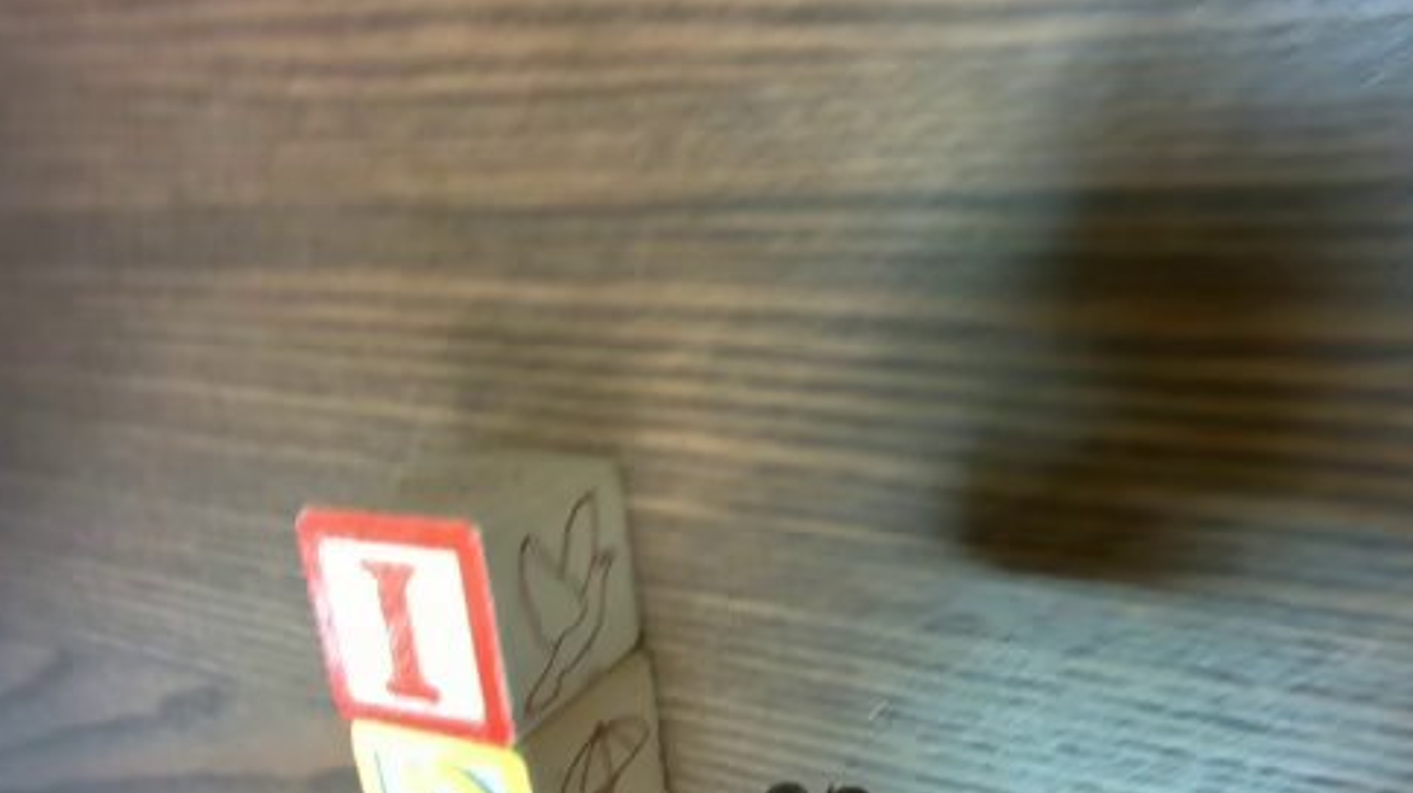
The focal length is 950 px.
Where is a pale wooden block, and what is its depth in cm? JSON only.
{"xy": [466, 569], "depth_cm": 11.2}
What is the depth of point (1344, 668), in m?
0.107
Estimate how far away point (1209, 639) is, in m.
0.112
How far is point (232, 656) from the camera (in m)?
0.183
